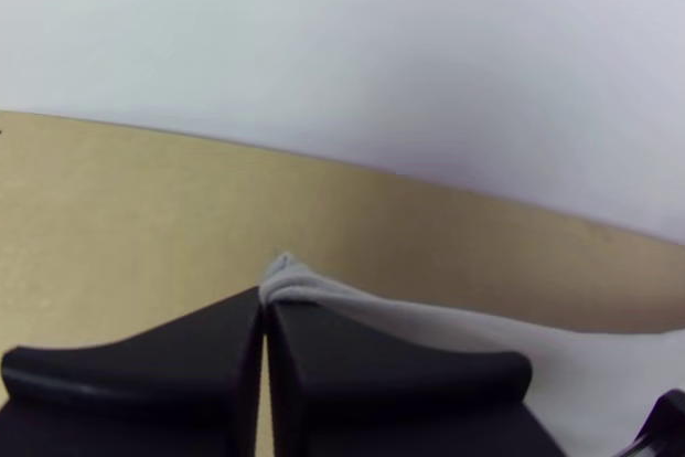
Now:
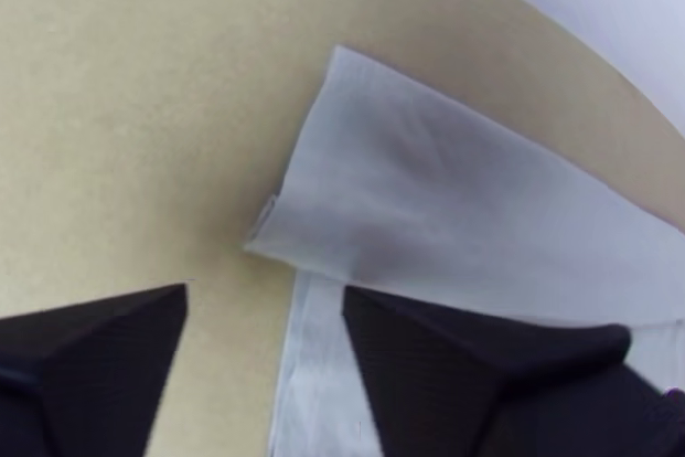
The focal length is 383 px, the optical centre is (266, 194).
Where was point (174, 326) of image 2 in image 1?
on the gripper
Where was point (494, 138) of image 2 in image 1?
hidden
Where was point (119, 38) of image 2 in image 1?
[104, 322]
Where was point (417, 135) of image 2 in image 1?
hidden
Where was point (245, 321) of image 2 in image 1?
out of view
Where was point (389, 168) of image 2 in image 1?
hidden
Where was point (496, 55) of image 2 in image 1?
[459, 277]
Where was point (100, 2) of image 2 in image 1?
[84, 280]
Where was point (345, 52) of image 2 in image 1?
hidden
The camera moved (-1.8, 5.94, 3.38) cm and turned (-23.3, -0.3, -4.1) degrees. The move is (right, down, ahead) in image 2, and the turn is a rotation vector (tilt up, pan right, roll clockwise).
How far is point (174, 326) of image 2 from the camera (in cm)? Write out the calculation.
In image 1: it moves with the camera, so can't triangulate
Depth ≈ 9.9 cm
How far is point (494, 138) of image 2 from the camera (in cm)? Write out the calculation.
In image 1: hidden, so can't triangulate
Depth ≈ 18.3 cm
